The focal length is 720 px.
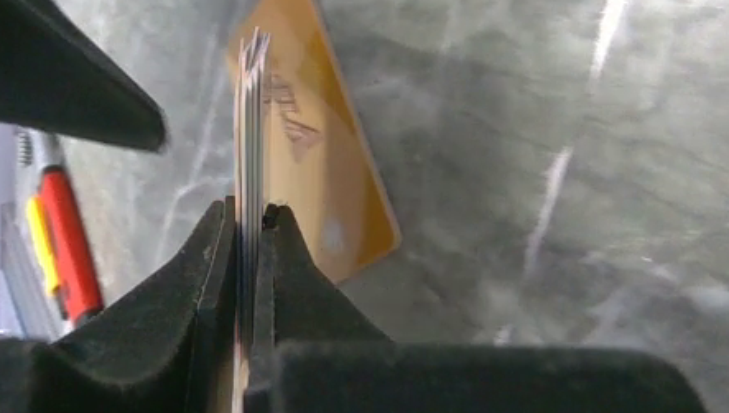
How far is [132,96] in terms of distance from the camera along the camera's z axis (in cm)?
18.9

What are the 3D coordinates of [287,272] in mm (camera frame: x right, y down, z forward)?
(-11, 9, 102)

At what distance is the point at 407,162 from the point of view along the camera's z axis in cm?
16.8

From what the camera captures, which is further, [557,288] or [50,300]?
[50,300]

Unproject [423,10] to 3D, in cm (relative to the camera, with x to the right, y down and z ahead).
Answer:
(1.3, -4.3, 15.7)

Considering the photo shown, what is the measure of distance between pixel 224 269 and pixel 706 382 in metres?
0.076

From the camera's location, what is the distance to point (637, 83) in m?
0.120

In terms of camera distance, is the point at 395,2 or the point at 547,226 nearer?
the point at 547,226

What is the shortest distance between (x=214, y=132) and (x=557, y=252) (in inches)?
5.78

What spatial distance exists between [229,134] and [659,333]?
0.157m

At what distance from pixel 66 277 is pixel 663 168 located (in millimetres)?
365

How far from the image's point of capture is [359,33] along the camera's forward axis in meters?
0.176

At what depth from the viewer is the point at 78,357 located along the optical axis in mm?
69

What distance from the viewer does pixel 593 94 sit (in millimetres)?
126

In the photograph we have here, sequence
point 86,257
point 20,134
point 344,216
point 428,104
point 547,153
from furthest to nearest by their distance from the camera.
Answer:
point 20,134 → point 86,257 → point 344,216 → point 428,104 → point 547,153

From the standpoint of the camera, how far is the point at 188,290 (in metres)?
0.094

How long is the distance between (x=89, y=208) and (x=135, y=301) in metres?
0.335

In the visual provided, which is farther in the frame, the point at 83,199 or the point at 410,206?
the point at 83,199

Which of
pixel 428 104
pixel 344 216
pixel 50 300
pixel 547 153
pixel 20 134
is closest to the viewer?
pixel 547 153

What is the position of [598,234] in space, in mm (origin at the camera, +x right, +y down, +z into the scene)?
(40, 4, 130)

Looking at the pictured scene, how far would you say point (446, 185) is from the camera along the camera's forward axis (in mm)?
159

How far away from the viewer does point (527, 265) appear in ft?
0.472

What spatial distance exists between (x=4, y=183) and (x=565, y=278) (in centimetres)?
62.2
